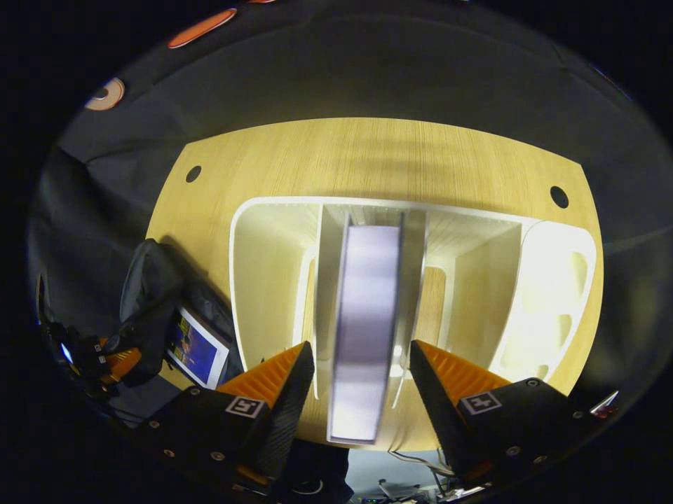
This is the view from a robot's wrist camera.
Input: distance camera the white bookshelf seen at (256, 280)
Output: 22.9 centimetres
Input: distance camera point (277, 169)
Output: 39.7 centimetres
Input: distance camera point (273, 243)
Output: 25.2 centimetres
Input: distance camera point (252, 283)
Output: 22.3 centimetres
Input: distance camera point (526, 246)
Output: 12.9 centimetres
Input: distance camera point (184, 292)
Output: 35.9 centimetres
